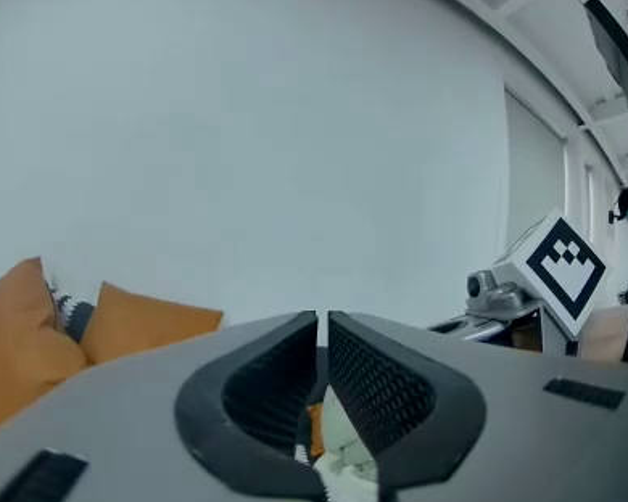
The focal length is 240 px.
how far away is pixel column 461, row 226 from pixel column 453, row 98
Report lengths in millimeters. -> Approx. 686 mm
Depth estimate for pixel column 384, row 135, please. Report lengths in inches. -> Approx. 36.1 in
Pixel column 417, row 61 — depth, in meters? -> Approx. 0.926 m
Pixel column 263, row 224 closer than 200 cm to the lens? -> Yes
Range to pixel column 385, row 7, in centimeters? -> Approx. 84.2 cm
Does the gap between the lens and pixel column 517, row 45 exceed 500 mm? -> Yes
